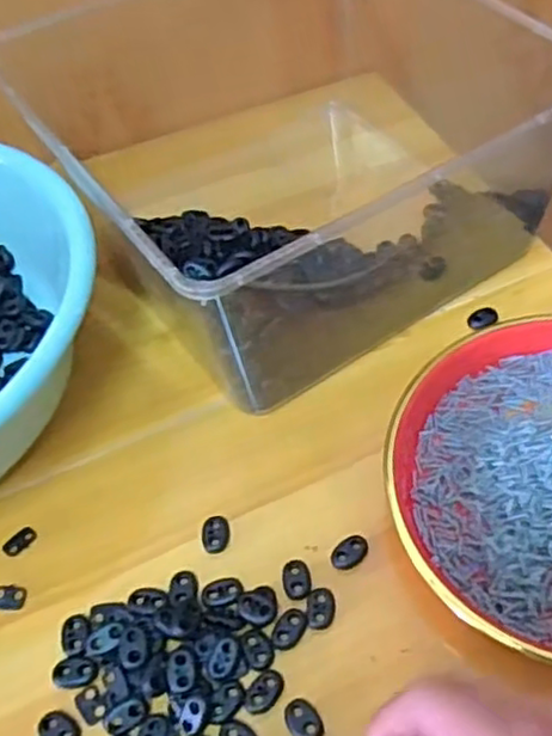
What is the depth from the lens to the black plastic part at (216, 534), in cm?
44.5
